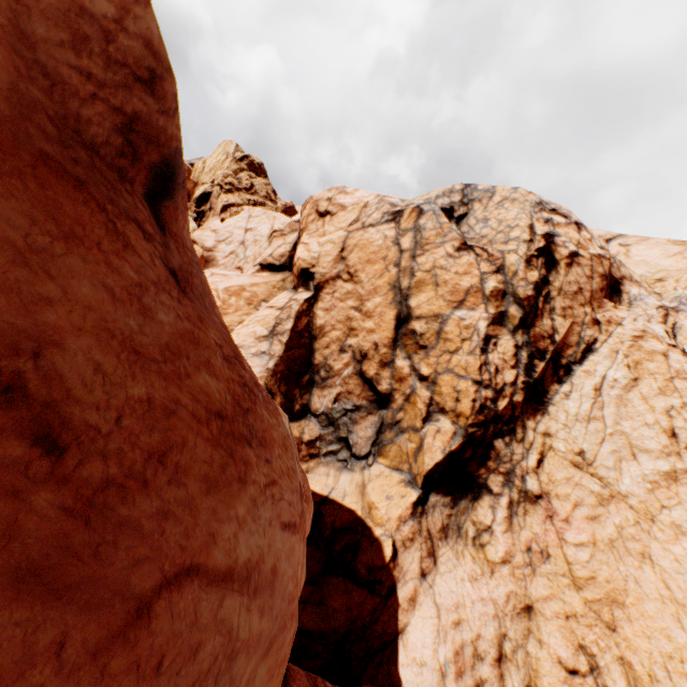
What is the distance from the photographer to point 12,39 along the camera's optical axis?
1.65m

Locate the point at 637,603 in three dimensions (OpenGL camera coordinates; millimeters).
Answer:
(11739, -10408, -13734)

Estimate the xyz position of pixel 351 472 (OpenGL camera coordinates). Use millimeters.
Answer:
(417, -6696, -17781)

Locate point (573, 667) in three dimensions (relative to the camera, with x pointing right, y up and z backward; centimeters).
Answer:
(852, -1197, -1270)

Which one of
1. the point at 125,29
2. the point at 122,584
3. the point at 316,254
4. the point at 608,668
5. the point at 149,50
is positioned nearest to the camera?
the point at 122,584

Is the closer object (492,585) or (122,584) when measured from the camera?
(122,584)

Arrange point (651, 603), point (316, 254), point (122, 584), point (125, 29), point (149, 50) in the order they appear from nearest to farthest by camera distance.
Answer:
point (122, 584) < point (125, 29) < point (149, 50) < point (651, 603) < point (316, 254)

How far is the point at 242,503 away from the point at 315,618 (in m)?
12.6

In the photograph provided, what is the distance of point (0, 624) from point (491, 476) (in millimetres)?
17950

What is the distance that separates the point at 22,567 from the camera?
114cm

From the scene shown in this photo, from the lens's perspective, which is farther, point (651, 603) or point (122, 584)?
point (651, 603)

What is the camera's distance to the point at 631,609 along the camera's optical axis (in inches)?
539

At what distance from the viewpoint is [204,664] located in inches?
66.7

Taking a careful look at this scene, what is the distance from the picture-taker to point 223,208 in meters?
42.9

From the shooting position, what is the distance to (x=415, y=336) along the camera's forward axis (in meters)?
17.8

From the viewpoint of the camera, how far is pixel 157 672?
4.83 ft

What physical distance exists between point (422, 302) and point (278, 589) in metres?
16.5

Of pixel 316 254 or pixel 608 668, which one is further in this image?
pixel 316 254

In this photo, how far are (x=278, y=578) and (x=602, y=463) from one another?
19.4 m

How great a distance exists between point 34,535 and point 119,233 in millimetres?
1742

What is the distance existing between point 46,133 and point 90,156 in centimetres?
30

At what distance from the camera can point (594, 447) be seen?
16750 mm

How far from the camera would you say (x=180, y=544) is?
179 cm
